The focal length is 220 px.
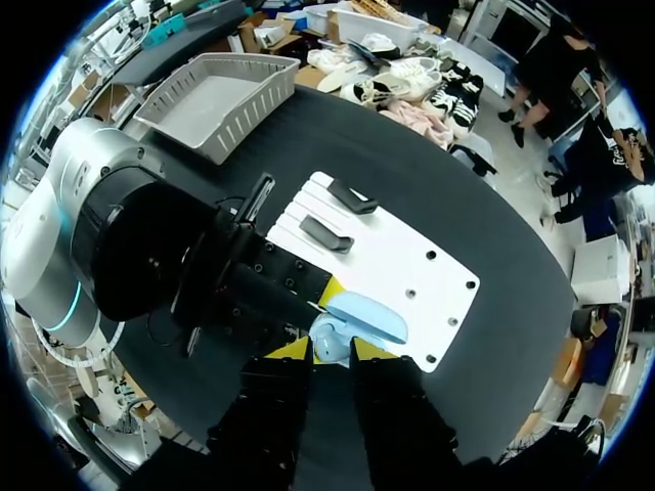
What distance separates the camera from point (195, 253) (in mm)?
108

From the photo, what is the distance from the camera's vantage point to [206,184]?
30.2cm

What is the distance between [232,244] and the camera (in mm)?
114

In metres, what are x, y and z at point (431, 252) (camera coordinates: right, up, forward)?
(0.135, 0.006, 0.273)

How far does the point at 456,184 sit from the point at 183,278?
1.263ft

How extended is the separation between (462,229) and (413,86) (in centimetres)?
64.4

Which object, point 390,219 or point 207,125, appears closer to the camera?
point 390,219

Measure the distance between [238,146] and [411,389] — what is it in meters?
0.40

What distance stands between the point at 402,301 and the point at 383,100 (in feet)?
2.18

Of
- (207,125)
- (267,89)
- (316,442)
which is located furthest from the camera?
(207,125)

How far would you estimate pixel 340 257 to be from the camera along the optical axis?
277 millimetres

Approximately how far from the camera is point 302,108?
0.33 meters

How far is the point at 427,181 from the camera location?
306 mm

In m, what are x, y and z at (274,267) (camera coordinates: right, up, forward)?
(-0.033, -0.006, 0.122)

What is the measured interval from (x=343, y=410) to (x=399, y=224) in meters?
0.28

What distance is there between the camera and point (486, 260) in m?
0.29

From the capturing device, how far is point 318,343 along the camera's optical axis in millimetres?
107

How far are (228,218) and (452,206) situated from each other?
1.047 feet

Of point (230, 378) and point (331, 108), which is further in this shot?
point (331, 108)

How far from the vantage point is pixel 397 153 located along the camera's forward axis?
0.31 metres

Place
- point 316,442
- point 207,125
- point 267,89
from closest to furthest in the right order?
point 316,442 < point 267,89 < point 207,125

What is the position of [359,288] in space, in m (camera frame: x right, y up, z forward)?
(0.035, -0.041, 0.271)
